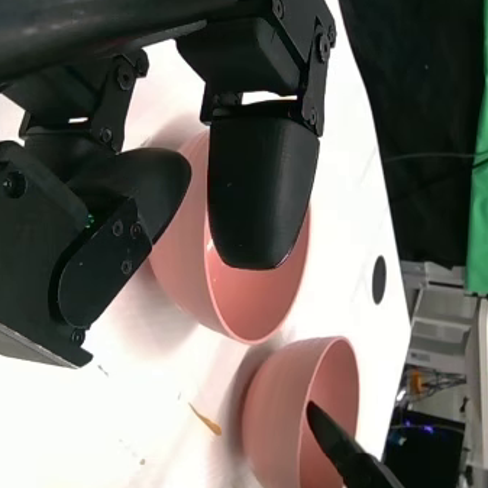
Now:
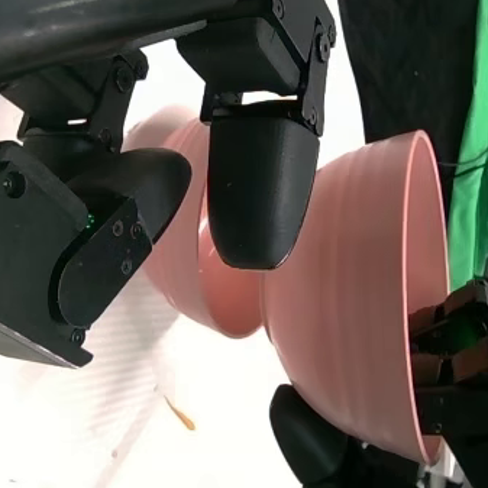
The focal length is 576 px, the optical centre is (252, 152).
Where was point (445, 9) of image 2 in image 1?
[451, 1]
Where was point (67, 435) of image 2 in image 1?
[95, 445]
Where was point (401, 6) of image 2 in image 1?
[407, 1]
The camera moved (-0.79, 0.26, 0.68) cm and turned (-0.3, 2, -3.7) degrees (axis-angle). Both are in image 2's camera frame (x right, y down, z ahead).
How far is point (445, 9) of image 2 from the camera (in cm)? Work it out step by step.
Match in image 1: (451, 1)
Lens distortion: small
Without the rotation = (451, 1) rotated by (0.3, -2, 3.7) degrees = (438, 12)
Shift in x = 438 − 445 = -7 px, too small to triangulate
Depth ≈ 81.9 cm
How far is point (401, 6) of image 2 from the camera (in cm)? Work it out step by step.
Match in image 1: (407, 1)
Lens distortion: small
Without the rotation = (407, 1) rotated by (0.3, -2, 3.7) degrees = (395, 9)
Shift in x = 395 − 401 = -6 px, too small to triangulate
Depth ≈ 83.7 cm
